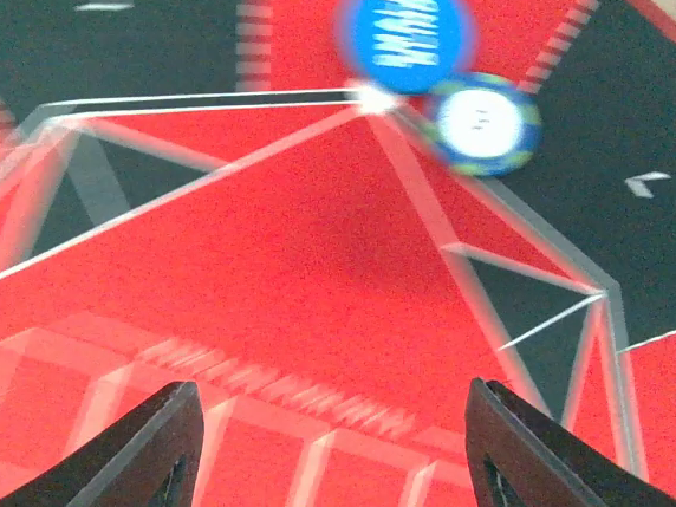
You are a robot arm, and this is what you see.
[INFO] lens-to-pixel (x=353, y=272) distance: 16.4 centimetres.
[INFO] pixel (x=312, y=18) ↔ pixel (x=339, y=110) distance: 3.7 centimetres.
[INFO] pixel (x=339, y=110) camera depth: 16.9 centimetres.
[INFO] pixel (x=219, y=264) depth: 16.0 centimetres.
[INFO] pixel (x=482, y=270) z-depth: 16.9 centimetres.
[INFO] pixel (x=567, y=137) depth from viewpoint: 17.6 centimetres.
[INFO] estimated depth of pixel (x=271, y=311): 16.0 centimetres.
